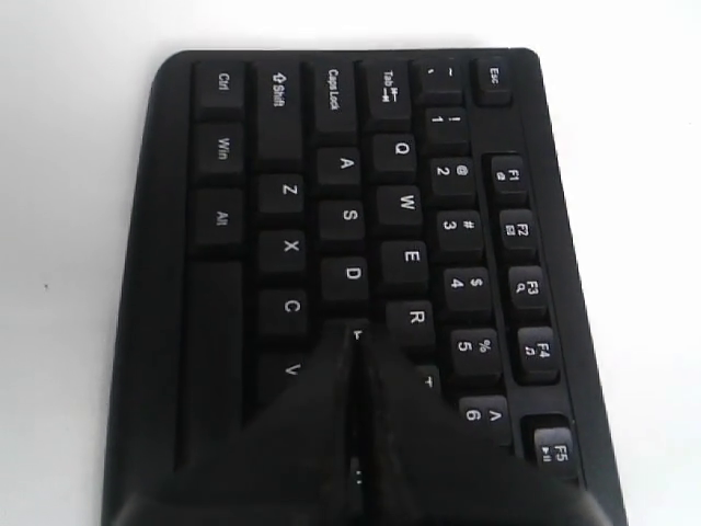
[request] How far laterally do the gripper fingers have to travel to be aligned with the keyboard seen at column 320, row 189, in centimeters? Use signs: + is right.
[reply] -1.0
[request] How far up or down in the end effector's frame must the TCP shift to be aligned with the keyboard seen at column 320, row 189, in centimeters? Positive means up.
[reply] 2.8
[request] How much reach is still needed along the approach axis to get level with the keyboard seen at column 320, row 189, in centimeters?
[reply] 7.0
